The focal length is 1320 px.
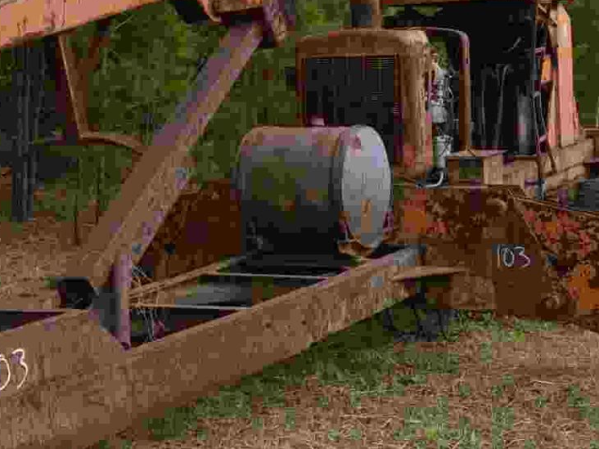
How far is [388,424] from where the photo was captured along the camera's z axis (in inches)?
288

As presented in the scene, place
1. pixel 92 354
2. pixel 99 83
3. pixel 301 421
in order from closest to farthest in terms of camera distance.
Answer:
1. pixel 92 354
2. pixel 301 421
3. pixel 99 83

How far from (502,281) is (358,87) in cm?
186

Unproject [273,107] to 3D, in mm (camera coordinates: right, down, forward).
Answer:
(-290, -1311, 14766)

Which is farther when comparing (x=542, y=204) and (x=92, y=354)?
(x=542, y=204)

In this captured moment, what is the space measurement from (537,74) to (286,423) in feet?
14.3

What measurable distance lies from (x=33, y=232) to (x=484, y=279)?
8289mm

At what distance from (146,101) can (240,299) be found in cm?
661

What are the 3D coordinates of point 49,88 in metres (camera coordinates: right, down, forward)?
(-3.31, -1.80, 17.37)

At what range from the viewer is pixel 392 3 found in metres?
10.5

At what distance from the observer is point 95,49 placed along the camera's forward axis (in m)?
7.14

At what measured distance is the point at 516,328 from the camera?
33.2ft

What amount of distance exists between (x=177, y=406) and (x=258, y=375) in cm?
241

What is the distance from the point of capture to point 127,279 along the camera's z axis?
627cm

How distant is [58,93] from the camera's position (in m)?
6.95

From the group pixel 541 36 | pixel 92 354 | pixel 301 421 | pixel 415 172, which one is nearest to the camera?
pixel 92 354

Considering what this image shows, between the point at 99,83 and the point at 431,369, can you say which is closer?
the point at 431,369

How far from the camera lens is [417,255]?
27.7ft

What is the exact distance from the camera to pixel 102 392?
217 inches

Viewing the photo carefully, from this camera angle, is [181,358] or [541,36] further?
[541,36]

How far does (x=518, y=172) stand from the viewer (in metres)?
10.0

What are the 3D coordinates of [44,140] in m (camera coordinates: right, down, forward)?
(-2.68, -0.88, 13.80)

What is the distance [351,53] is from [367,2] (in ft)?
1.84
